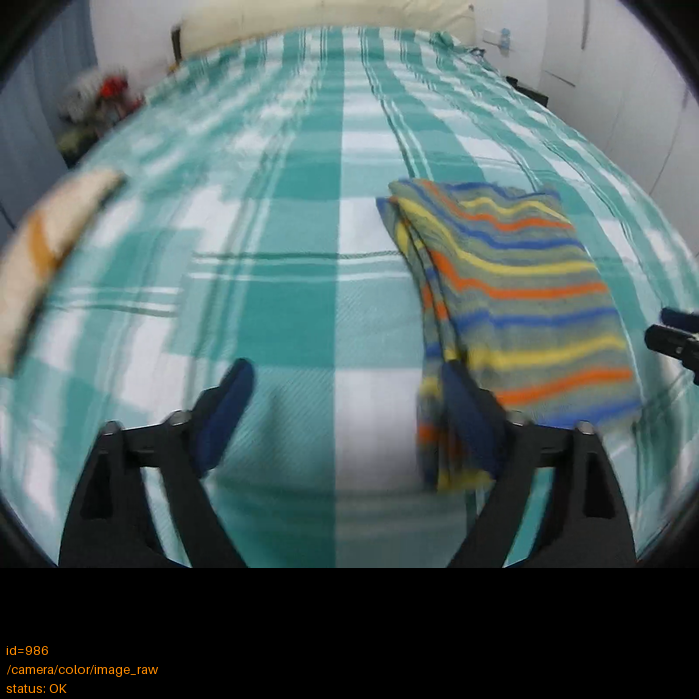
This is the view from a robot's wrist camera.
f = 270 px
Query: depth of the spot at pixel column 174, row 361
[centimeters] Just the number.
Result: 17.2
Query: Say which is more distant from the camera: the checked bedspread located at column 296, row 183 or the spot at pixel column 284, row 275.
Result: checked bedspread located at column 296, row 183
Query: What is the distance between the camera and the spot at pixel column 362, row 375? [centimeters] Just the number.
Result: 16.8
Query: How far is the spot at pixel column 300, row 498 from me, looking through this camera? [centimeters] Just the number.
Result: 12.3
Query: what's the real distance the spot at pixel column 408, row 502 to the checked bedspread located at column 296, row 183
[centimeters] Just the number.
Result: 31.3
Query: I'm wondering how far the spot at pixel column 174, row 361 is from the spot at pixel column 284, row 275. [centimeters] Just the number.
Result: 11.4
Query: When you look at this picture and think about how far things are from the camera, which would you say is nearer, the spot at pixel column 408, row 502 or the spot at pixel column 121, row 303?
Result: spot at pixel column 408, row 502
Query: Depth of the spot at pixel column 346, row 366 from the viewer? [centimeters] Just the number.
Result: 17.1
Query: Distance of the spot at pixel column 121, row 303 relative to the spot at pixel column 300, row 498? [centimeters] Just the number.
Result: 23.8
